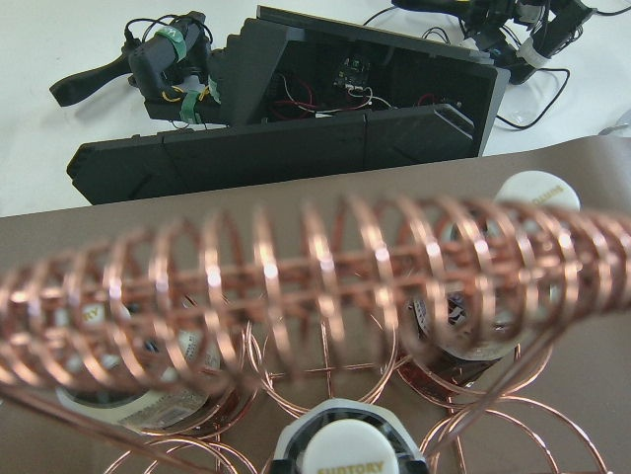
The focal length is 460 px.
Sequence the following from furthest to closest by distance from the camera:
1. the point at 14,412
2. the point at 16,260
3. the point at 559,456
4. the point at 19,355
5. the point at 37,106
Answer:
1. the point at 37,106
2. the point at 16,260
3. the point at 14,412
4. the point at 559,456
5. the point at 19,355

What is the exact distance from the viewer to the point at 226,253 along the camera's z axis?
41.7 centimetres

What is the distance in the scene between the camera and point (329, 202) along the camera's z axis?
433 mm

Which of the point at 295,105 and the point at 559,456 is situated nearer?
the point at 559,456

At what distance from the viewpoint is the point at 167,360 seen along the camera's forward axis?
0.143 metres

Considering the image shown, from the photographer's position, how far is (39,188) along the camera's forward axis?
0.586 meters

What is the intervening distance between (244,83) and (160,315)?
0.344 metres

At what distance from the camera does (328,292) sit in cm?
12.9

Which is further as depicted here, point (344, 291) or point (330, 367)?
point (330, 367)

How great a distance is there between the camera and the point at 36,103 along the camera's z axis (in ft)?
2.135

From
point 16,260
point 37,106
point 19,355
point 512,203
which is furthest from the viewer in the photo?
point 37,106

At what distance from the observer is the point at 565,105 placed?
1.969 ft

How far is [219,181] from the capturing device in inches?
18.33

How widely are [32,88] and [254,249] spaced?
19.98 inches

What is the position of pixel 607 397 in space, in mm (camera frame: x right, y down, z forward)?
(220, 119, 344)

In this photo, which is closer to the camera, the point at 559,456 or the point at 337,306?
the point at 337,306

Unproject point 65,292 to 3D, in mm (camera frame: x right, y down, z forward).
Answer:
(-71, 15, 130)

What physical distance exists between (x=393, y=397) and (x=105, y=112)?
1.774 ft

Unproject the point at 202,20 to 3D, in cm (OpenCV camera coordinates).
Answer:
(-14.1, -27.3, 57.1)

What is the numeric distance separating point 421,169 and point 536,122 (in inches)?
9.80

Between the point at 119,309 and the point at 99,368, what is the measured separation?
0.066ft

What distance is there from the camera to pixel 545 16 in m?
0.553

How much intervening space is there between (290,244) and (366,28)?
0.675ft
